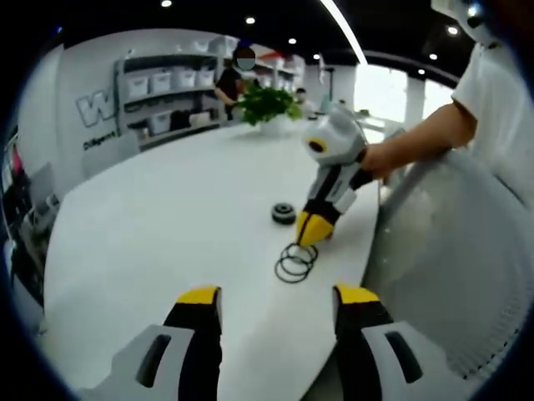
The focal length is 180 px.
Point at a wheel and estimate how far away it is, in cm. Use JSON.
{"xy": [283, 213], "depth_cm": 29.7}
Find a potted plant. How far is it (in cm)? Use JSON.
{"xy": [268, 102], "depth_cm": 78.8}
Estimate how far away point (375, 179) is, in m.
0.256
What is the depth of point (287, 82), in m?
3.555
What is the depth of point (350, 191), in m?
0.208
